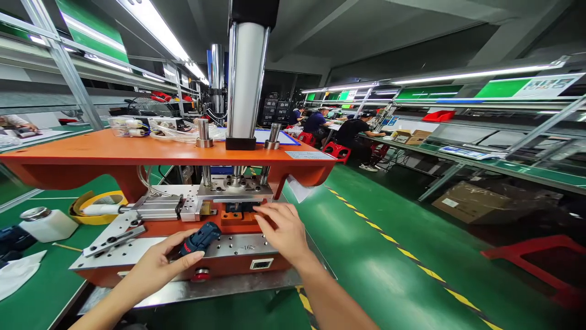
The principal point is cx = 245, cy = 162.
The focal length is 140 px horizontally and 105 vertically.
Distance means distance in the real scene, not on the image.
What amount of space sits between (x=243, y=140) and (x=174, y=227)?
31.5 cm

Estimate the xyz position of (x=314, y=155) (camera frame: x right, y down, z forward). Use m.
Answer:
(0.116, -0.015, 0.242)

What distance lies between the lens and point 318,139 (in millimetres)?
3297

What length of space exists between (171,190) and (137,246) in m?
0.21

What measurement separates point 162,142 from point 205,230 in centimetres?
22.6

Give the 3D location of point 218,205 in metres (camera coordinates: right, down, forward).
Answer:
(-0.074, 0.158, 0.399)

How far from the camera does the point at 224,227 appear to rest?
33.6 cm

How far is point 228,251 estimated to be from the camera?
29.8 centimetres

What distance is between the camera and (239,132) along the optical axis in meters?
0.23

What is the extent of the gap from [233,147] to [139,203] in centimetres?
29.2

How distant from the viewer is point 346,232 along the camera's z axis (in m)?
1.28

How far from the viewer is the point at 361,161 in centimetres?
270.7

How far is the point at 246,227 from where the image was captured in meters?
0.33

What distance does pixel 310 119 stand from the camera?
3.10 meters

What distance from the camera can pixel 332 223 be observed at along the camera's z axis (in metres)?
1.39

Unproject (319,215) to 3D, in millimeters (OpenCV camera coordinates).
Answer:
(759, 722, 1472)
